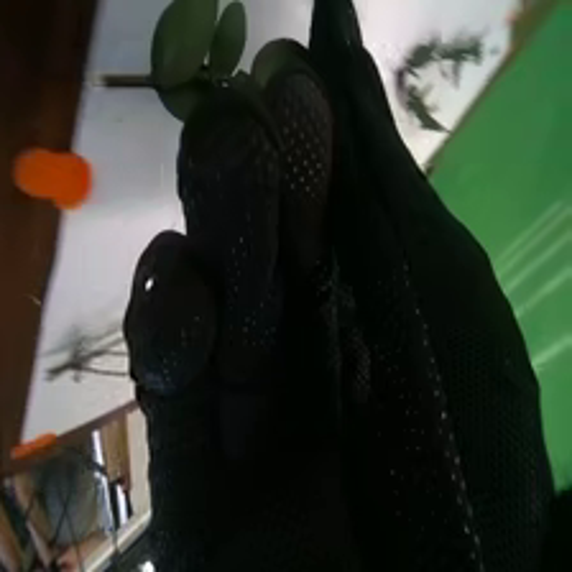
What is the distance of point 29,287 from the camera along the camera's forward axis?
0.114m

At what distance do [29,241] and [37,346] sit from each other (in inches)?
1.89

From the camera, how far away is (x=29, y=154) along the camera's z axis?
3.45 inches

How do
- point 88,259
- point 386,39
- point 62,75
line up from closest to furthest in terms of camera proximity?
1. point 62,75
2. point 88,259
3. point 386,39

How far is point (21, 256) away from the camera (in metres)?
0.105

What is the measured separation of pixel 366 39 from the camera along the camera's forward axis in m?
0.160

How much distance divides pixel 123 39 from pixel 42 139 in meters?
0.031

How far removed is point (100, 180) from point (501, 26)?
0.359 metres

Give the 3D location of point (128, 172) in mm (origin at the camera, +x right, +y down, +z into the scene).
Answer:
(-63, -25, 112)

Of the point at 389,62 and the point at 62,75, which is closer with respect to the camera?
the point at 62,75

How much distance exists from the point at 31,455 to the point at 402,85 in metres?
0.297

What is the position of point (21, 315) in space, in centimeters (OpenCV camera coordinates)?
(-11.2, 0.7, 12.0)

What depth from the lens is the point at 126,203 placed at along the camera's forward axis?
120 millimetres

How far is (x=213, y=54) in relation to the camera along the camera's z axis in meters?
0.105

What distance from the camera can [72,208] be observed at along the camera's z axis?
10.7 centimetres

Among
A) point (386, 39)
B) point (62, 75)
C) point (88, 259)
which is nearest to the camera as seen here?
point (62, 75)

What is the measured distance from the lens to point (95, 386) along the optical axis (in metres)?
0.188

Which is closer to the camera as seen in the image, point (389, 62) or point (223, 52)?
point (223, 52)

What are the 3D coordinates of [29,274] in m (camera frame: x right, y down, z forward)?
(-0.100, -0.002, 0.111)

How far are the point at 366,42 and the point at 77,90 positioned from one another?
0.453 feet

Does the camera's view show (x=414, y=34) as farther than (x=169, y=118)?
Yes

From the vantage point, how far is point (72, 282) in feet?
0.413
